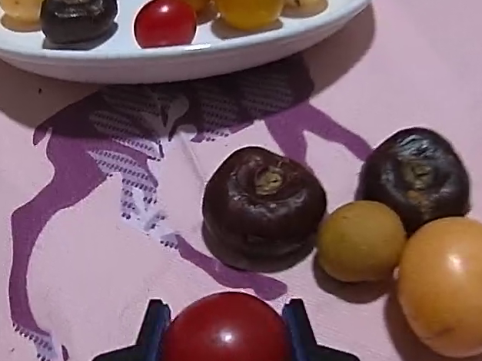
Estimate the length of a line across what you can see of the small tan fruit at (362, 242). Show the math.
True size ~ 2.6 cm
Endpoints: (362, 200), (362, 282)
Size in the image = 282 - 200 = 82 px
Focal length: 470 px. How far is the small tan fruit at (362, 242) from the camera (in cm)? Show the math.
Distance = focal length * true size / size in the image = 470 * 2.6 / 82 = 14.9 cm
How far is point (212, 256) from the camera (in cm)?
16.5
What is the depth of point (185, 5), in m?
0.215
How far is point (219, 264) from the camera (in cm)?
16.3
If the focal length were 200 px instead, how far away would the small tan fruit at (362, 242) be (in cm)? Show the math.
Distance = focal length * true size / size in the image = 200 * 2.6 / 82 = 6.3 cm
